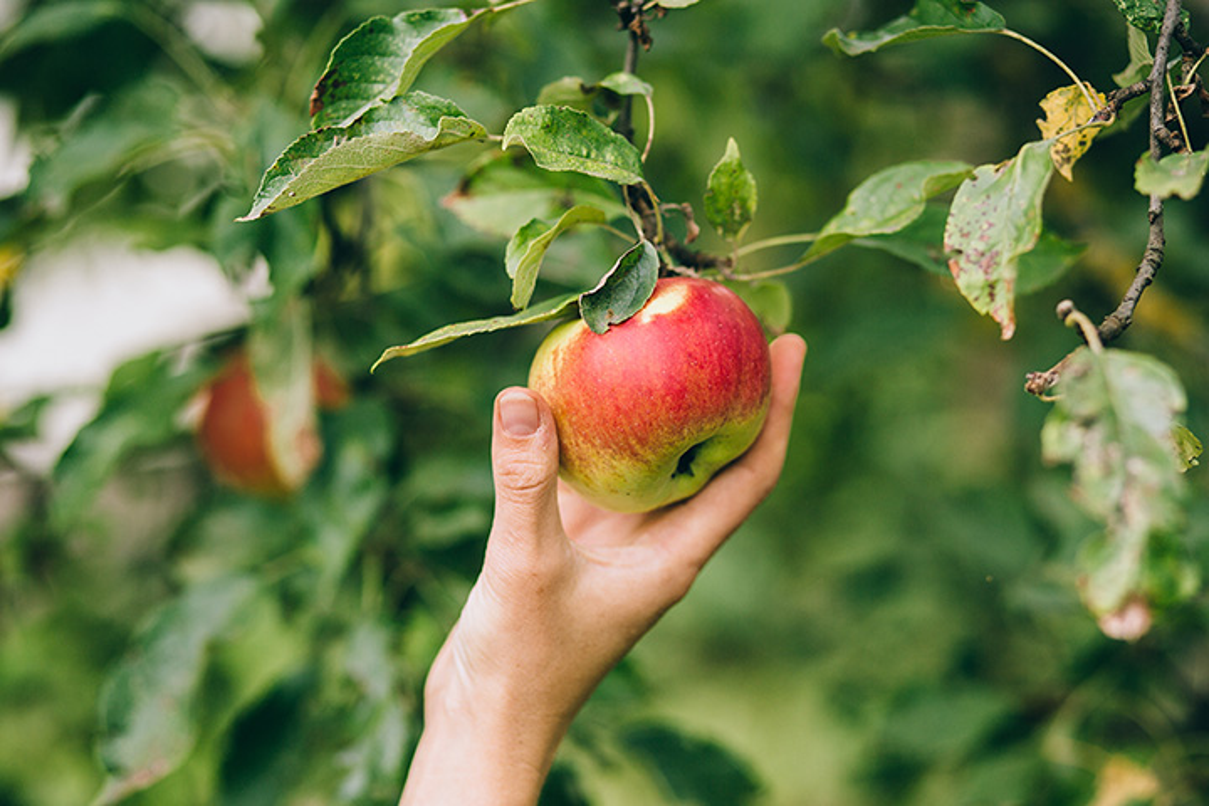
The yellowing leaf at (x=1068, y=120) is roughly two centimetres across.
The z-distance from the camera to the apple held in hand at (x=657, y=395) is forty centimetres.
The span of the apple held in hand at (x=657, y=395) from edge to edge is eight centimetres.
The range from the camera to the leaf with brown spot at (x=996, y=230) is thirty-five centimetres.
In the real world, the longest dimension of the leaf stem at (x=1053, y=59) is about four centimetres.
